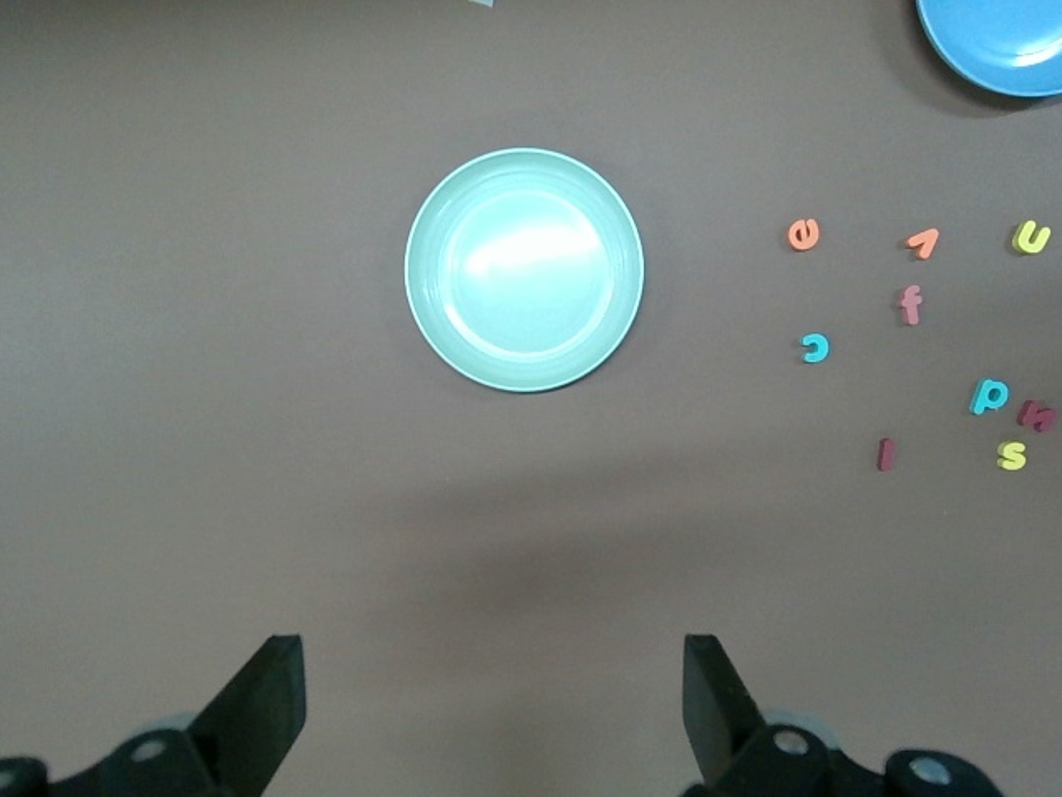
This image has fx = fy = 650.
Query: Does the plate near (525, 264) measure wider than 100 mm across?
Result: Yes
